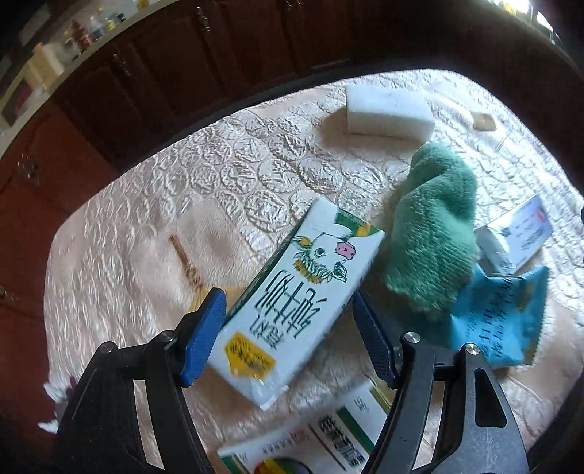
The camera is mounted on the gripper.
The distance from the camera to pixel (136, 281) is 172 mm.
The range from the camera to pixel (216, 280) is 163 mm.
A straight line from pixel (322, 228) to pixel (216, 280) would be 89 mm long.
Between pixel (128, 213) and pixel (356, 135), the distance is 260 mm.
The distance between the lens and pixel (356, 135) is 198 mm.
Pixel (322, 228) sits 129 mm from the camera.
